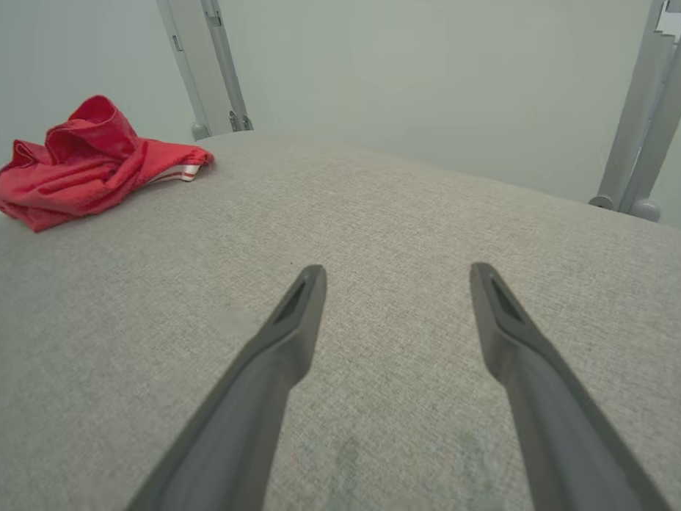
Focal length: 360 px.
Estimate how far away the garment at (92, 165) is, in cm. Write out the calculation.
Physical size ≈ 9.8 cm
Opposite edges: (73, 112), (108, 209)
Size in pixels = √((108 − 73)² + (209 − 112)²) = 103 px
Distance from the camera = focal length × physical size / size in pixels = 360 × 9.8 / 103 = 34.3 cm
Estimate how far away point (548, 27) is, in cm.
47.3
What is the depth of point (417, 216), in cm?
27.7
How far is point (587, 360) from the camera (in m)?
0.17
